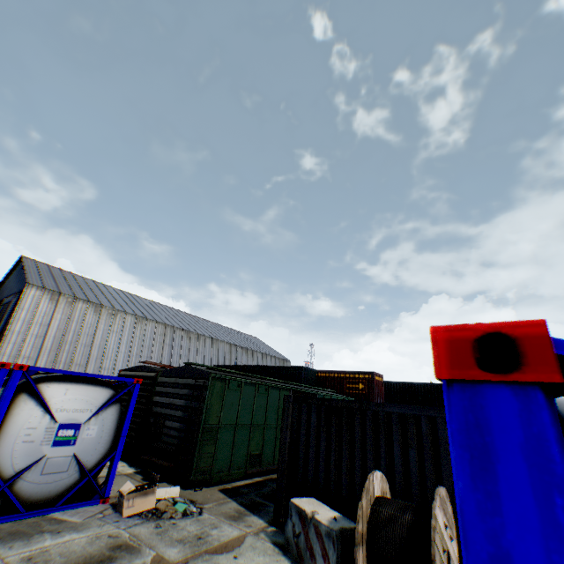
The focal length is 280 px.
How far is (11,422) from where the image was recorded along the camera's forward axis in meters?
6.20

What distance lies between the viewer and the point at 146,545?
549 centimetres

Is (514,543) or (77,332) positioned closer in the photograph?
(514,543)

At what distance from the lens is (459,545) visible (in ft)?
16.4

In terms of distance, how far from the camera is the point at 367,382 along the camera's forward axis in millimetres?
24516

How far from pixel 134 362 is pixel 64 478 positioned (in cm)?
3112

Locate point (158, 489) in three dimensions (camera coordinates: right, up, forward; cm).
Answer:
(-339, -568, 771)

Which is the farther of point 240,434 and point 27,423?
point 240,434

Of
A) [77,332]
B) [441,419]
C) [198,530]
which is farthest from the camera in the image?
[77,332]

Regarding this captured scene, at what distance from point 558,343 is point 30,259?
164 ft

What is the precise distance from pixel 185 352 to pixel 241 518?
36.7 metres

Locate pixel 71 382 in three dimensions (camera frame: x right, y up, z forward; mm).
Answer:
(-5371, -2556, 7207)

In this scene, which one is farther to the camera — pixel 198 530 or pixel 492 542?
pixel 198 530

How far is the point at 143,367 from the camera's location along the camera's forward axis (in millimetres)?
12883

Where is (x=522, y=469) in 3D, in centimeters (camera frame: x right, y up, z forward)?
(47, -36, 55)

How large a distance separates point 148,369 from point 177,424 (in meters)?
3.61

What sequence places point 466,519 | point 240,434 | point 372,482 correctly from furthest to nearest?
point 240,434
point 372,482
point 466,519

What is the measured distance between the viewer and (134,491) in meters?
6.74

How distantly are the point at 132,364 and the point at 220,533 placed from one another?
3301cm

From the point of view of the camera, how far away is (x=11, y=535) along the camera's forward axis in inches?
210

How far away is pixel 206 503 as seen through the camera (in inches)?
310

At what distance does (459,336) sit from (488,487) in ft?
1.00

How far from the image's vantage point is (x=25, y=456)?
6.21 m
